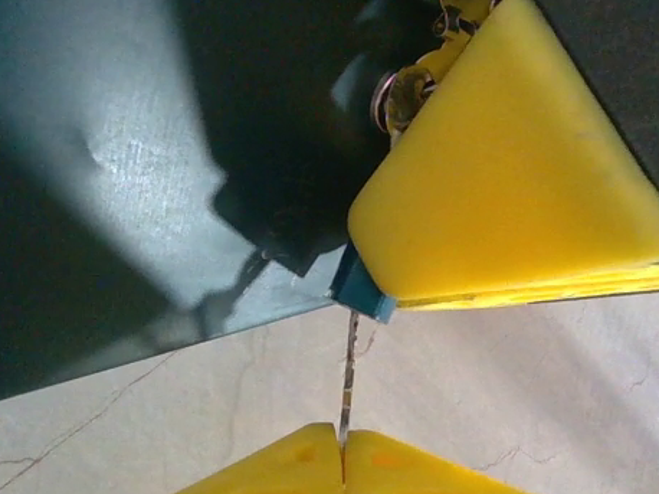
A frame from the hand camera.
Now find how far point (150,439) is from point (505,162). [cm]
12.3 cm
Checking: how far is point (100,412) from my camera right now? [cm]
14.5 cm
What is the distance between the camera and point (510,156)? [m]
0.066 m
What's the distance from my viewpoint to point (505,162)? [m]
0.066 m
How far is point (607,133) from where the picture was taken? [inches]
2.2 in
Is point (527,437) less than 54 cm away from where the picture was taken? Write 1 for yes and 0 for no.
1
